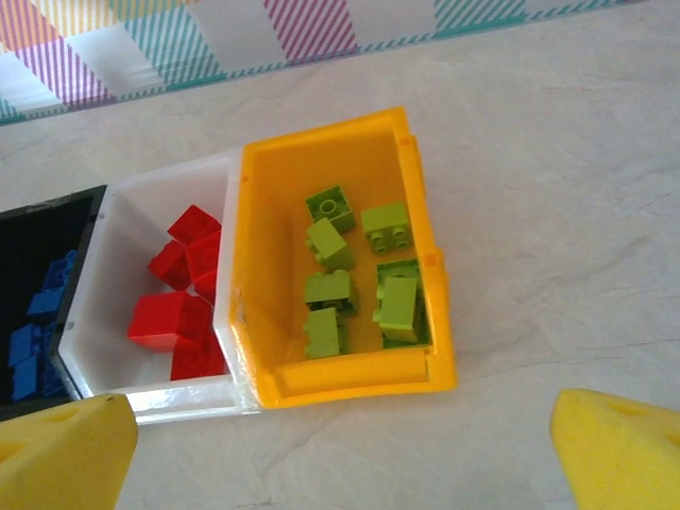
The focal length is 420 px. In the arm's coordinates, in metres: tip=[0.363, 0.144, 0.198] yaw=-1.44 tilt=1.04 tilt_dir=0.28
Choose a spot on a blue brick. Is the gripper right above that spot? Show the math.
Blue brick: at (27, 369)
Where the gripper would land: (423, 476)
Error right in the picture: about -0.293 m
Error up in the picture: about 0.079 m
Picture right, in the arm's axes = (cos(yaw), sin(yaw)) = (cos(-1.44), sin(-1.44)) = (0.130, -0.991)
Picture up, in the arm's axes = (-sin(yaw), cos(yaw)) = (0.991, 0.130)
Move = error right * picture right + error up * picture up = -0.293 * (0.130, -0.991) + 0.079 * (0.991, 0.130) = (0.040, 0.301) m
Target = tip + move = (0.363, 0.144) + (0.040, 0.301) = (0.403, 0.445) m
Distance to move = sqrt(0.040^2 + 0.301^2) = 0.304 m
Lined up (within 0.02 m)? 0.304 >= 0.02, so no
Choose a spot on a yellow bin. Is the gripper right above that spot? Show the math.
Yellow bin: at (367, 154)
Where the gripper would land: (423, 476)
Error right in the picture: about -0.010 m
Error up in the picture: about 0.202 m
Picture right, in the arm's axes = (cos(yaw), sin(yaw)) = (cos(-1.44), sin(-1.44)) = (0.130, -0.991)
Picture up, in the arm's axes = (-sin(yaw), cos(yaw)) = (0.991, 0.130)
Move = error right * picture right + error up * picture up = -0.010 * (0.130, -0.991) + 0.202 * (0.991, 0.130) = (0.199, 0.036) m
Target = tip + move = (0.363, 0.144) + (0.199, 0.036) = (0.562, 0.180) m
Distance to move = sqrt(0.199^2 + 0.036^2) = 0.202 m
Lined up (within 0.02 m)? 0.202 >= 0.02, so no
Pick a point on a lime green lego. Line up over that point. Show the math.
Lime green lego: at (329, 204)
Where the gripper would land: (423, 476)
Error right in the picture: about -0.046 m
Error up in the picture: about 0.187 m
Picture right, in the arm's axes = (cos(yaw), sin(yaw)) = (cos(-1.44), sin(-1.44)) = (0.130, -0.991)
Picture up, in the arm's axes = (-sin(yaw), cos(yaw)) = (0.991, 0.130)
Move = error right * picture right + error up * picture up = -0.046 * (0.130, -0.991) + 0.187 * (0.991, 0.130) = (0.179, 0.070) m
Target = tip + move = (0.363, 0.144) + (0.179, 0.070) = (0.542, 0.214) m
Distance to move = sqrt(0.179^2 + 0.070^2) = 0.192 m
Lined up already (within 0.02 m)? 0.192 >= 0.02, so no
